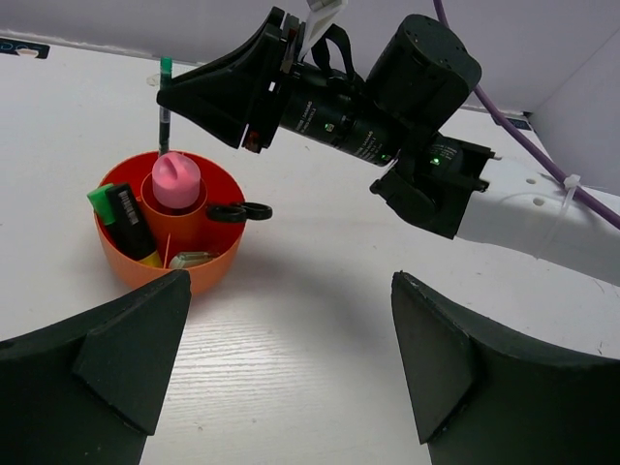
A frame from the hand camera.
- What's the distance from my viewpoint to the surface at (385, 208)? Report lengths in centimeters. Round it. Just the number.
= 60
- What's the depth of the surface at (480, 252) in this frame? Report lengths in centimeters. Round it. Just the number.
= 62
- How far does the surface at (385, 208) sit from the surface at (535, 204)? Report lengths in centimeters. Round it. Just the number.
= 32
- What's the z-distance of the surface at (42, 287) from the camera? Report lengths in centimeters. Round it. Just the number.
= 40
- the depth at the surface at (279, 400)? Report lengths in centimeters. Round it. Just the number.
= 41
